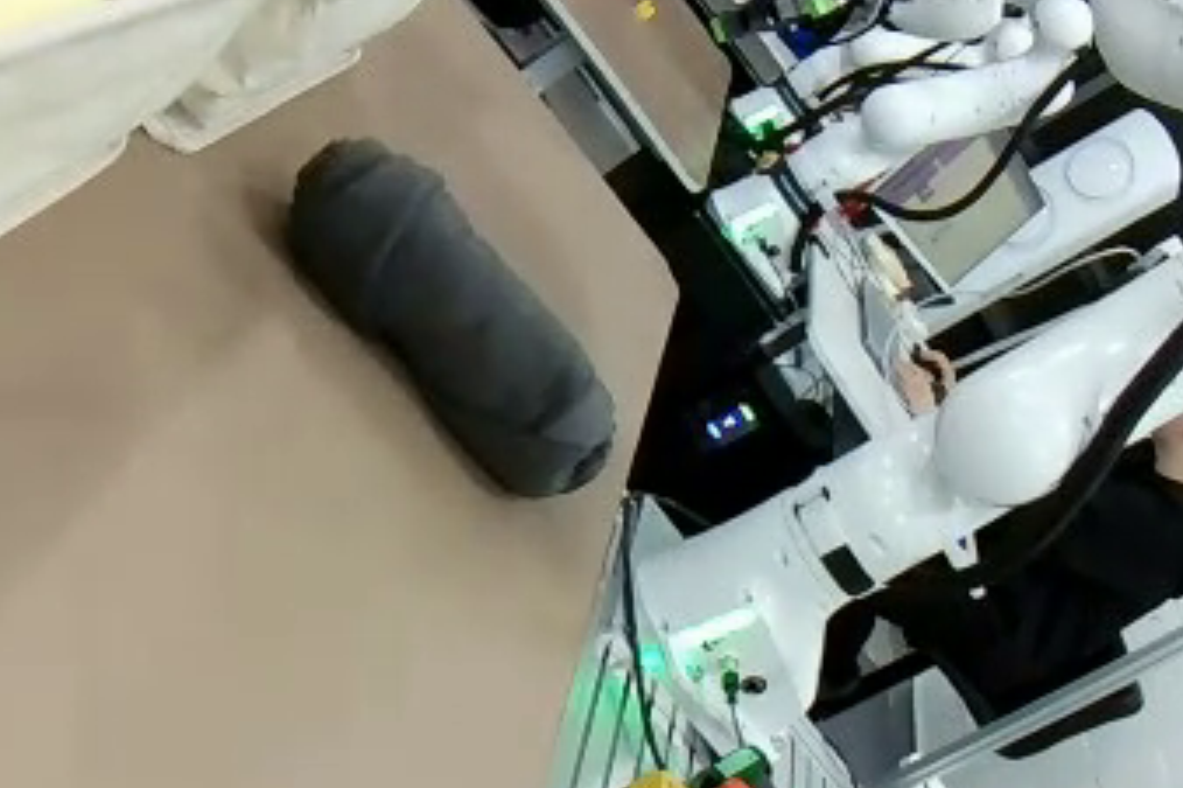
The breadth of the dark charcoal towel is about 75 mm.
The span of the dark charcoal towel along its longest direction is 217 mm.
